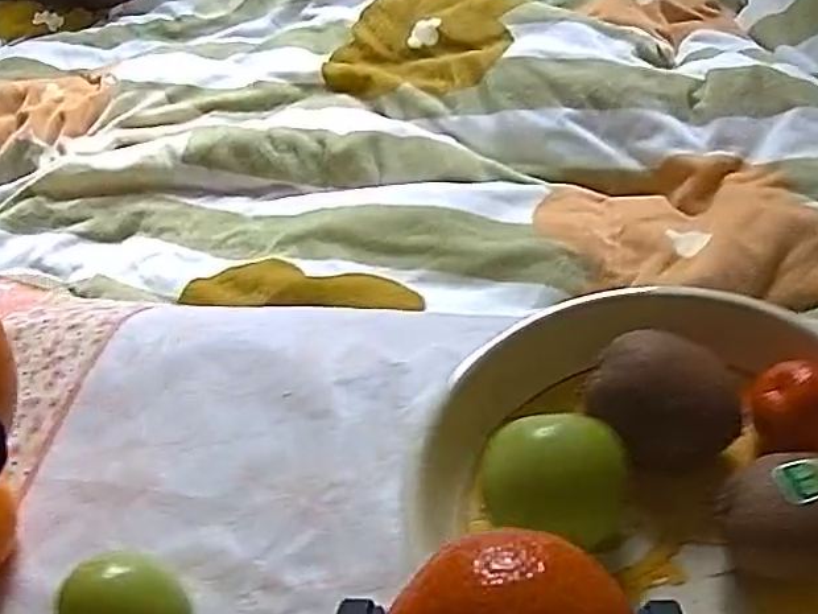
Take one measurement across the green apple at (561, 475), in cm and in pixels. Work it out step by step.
True span: about 5.5 cm
Edges: (484, 451), (633, 499)
Span in pixels = sqrt((633 - 484)^2 + (499 - 451)^2) = 157 px
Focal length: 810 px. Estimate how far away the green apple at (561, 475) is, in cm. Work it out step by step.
Depth = focal length * true span / span in pixels = 810 * 5.5 / 157 = 28.4 cm
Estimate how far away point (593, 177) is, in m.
0.76
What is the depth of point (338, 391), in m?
0.37
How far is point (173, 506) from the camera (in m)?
0.34
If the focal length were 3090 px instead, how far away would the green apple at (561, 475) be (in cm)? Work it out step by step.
Depth = focal length * true span / span in pixels = 3090 * 5.5 / 157 = 108.2 cm
